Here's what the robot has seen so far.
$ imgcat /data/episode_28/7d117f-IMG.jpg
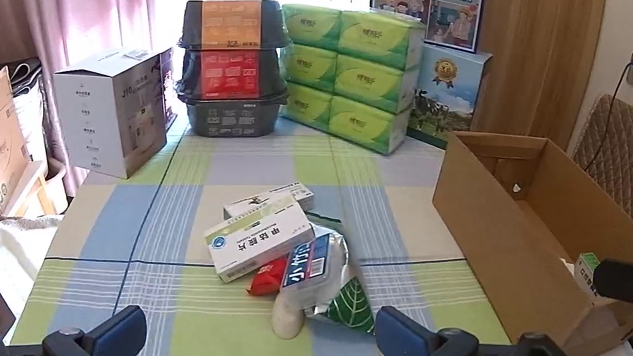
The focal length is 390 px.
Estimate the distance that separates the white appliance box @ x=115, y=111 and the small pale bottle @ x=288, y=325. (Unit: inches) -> roughly 15.2 inches
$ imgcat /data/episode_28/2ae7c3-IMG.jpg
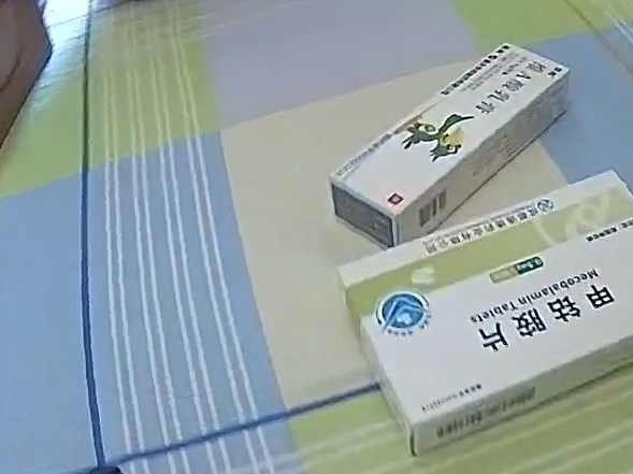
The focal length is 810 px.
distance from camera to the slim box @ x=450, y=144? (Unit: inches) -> roughly 12.9 inches
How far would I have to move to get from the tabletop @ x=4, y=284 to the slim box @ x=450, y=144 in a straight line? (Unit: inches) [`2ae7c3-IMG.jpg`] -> roughly 8.1 inches
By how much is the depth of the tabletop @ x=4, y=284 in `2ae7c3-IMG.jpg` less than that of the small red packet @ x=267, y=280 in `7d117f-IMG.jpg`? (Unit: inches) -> 3.4 inches
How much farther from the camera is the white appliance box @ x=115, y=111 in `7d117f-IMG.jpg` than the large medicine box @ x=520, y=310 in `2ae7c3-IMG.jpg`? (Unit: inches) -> 9.8 inches
